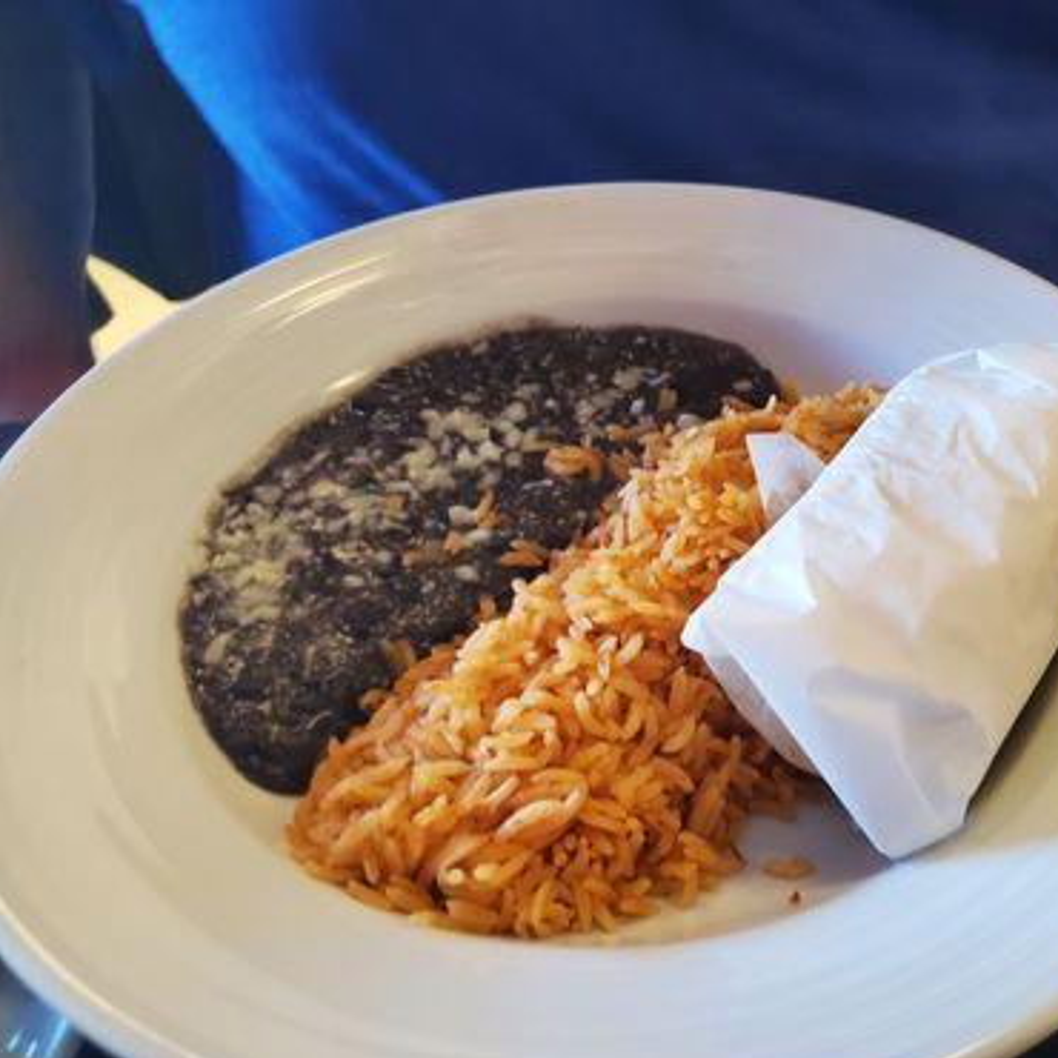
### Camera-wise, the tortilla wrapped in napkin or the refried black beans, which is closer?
tortilla wrapped in napkin

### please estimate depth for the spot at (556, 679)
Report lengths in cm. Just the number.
45.9

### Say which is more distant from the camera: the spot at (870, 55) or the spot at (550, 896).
spot at (870, 55)

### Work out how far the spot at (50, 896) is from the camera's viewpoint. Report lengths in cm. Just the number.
40.4

